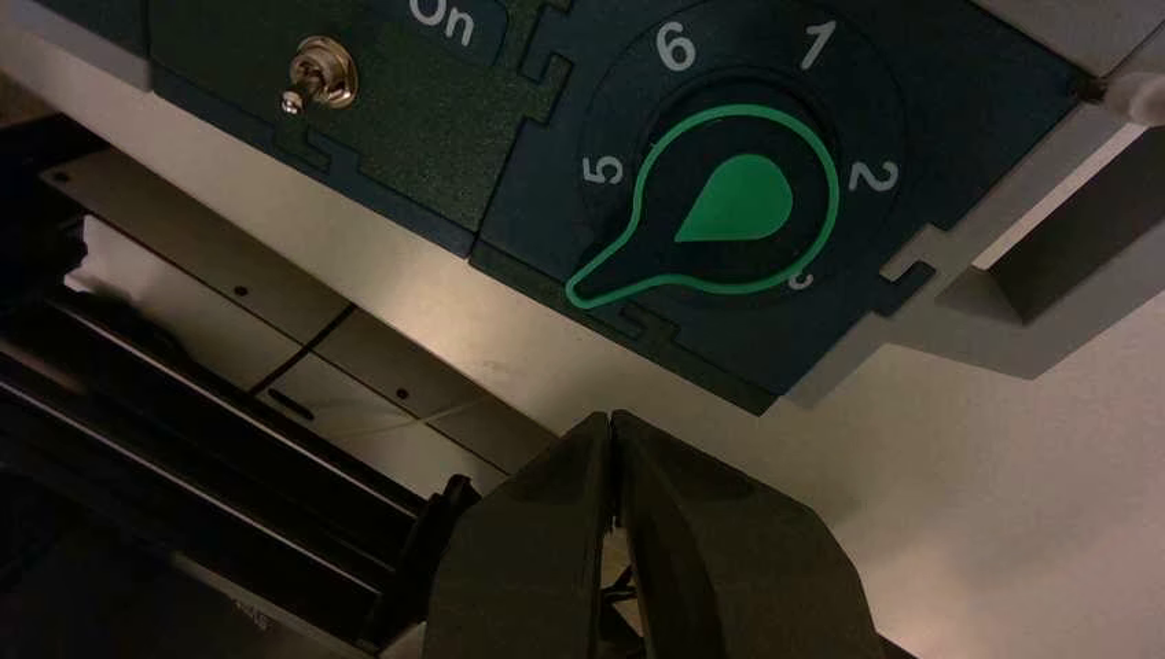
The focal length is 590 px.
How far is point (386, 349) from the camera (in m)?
0.475
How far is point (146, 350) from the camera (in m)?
0.351
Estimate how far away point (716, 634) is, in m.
0.070
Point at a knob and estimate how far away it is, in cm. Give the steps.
Pixel: (716, 209)
Edges: (690, 95), (708, 293)
Span in pixels = √((708 − 690)² + (293 − 95)²) = 199 px
Physical span ≈ 4.3 cm
Distance = focal length × physical span / span in pixels = 590 × 4.3 / 199 = 12.7 cm
